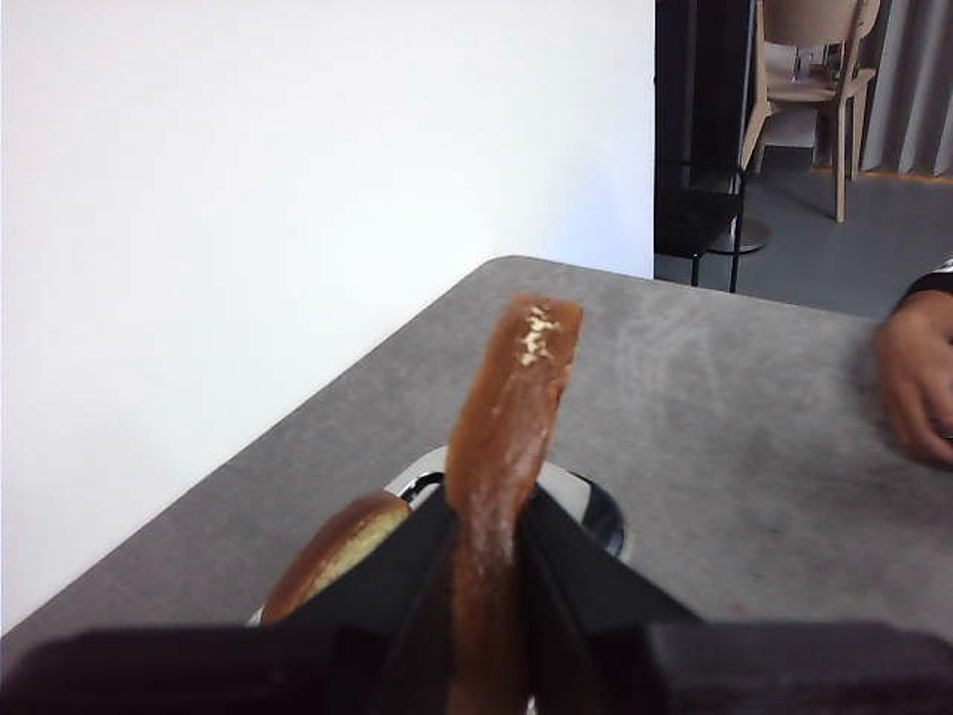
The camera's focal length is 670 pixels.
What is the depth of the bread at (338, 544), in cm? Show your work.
True size ≈ 8.5 cm
Opposite edges: (264, 606), (397, 496)
Apparent size = √((397 − 264)² + (606 − 496)²) = 173 px
Depth = focal length × true size / apparent size = 670 × 8.5 / 173 = 32.9 cm
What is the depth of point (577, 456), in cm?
69.5
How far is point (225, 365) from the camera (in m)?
0.73
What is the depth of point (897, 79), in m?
2.87
